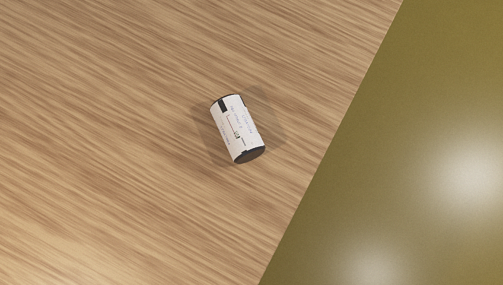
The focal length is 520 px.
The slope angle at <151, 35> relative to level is 0 deg.
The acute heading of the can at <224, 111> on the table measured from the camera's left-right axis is 65 deg.
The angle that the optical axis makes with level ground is 72 deg.
